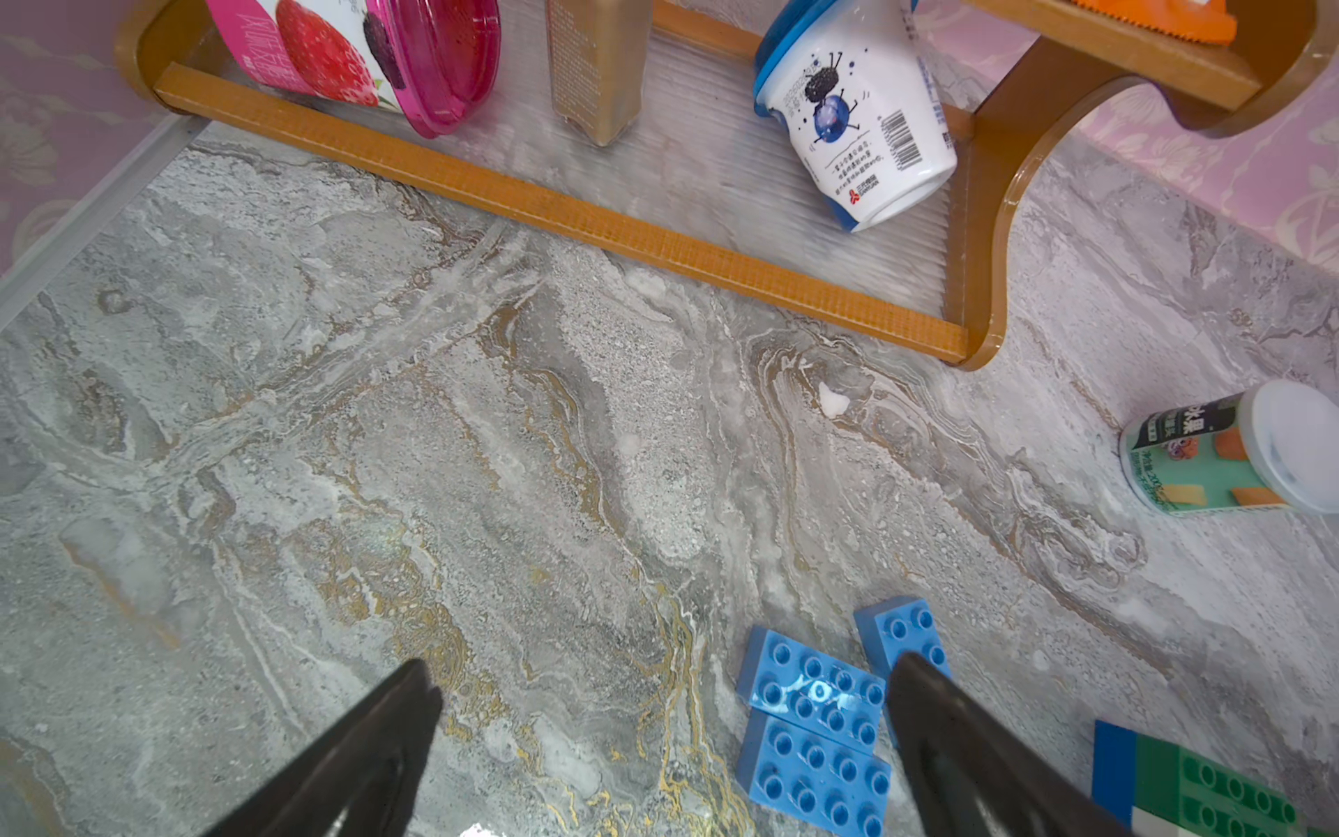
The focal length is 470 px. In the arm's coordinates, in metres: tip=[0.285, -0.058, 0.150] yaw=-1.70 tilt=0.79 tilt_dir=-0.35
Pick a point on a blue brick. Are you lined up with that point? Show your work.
Blue brick: pixel (797, 684)
Spot straight below the gripper: (601, 612)
Offset right in the picture ≈ 0.089 m
Offset up in the picture ≈ -0.029 m
Picture right, in the arm's axes = (cos(yaw), sin(yaw)) = (cos(-1.70), sin(-1.70)) = (-0.129, -0.992)
Picture up, in the arm's axes = (-sin(yaw), cos(yaw)) = (0.992, -0.129)
Move = offset right × picture right + offset up × picture up = 0.089 × (-0.129, -0.992) + (-0.029) × (0.992, -0.129) = (-0.040, -0.085) m
Target = tip + move = (0.285, -0.058) + (-0.040, -0.085) = (0.245, -0.143) m
Distance to move = √((-0.040)² + (-0.085)²) = 0.094 m
Lined up (within 0.02 m)? 0.094 ≥ 0.02, so no
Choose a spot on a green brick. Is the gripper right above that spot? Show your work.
Green brick: pixel (1188, 789)
Spot straight below the gripper: (601, 612)
Offset right in the picture ≈ 0.272 m
Offset up in the picture ≈ -0.074 m
Picture right, in the arm's axes = (cos(yaw), sin(yaw)) = (cos(-1.70), sin(-1.70)) = (-0.129, -0.992)
Picture up, in the arm's axes = (-sin(yaw), cos(yaw)) = (0.992, -0.129)
Move = offset right × picture right + offset up × picture up = 0.272 × (-0.129, -0.992) + (-0.074) × (0.992, -0.129) = (-0.108, -0.260) m
Target = tip + move = (0.285, -0.058) + (-0.108, -0.260) = (0.177, -0.318) m
Distance to move = √((-0.108)² + (-0.260)²) = 0.282 m
Lined up (within 0.02 m)? 0.282 ≥ 0.02, so no
